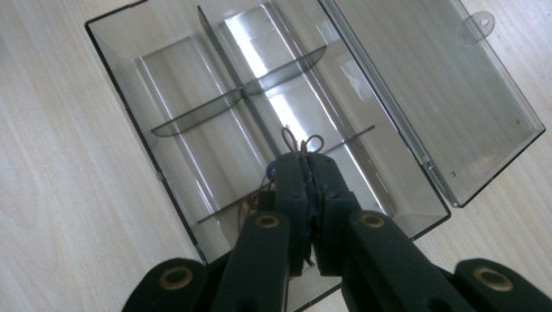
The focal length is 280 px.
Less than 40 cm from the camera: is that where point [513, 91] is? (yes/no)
Yes

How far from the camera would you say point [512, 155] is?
20.2 cm

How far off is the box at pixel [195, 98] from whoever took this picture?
19.1 cm

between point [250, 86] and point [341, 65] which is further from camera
Point [341, 65]

